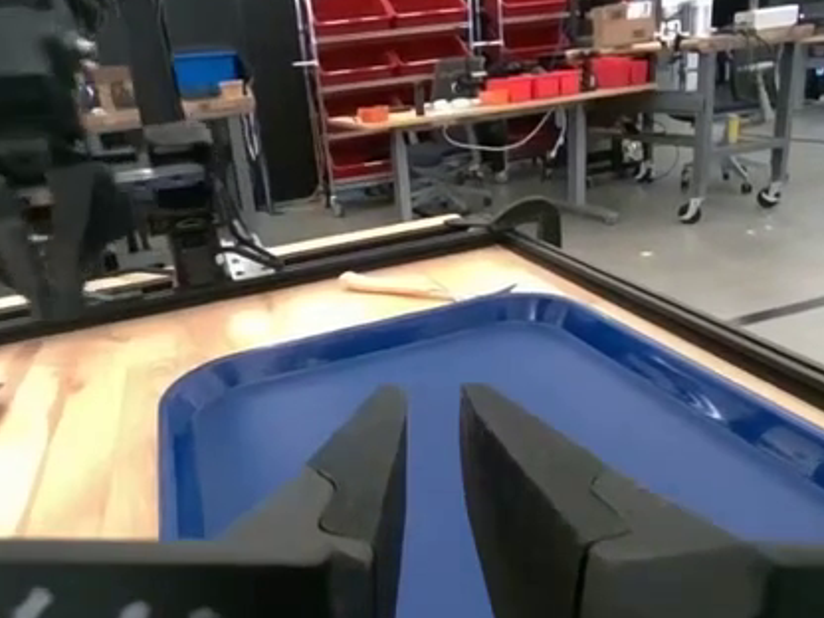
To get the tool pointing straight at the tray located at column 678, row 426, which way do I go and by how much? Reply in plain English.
Slide 0.180 meters to the right and 0.156 meters down.

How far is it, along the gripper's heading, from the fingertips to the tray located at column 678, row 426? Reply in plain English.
The tray located at column 678, row 426: 0.240 meters.

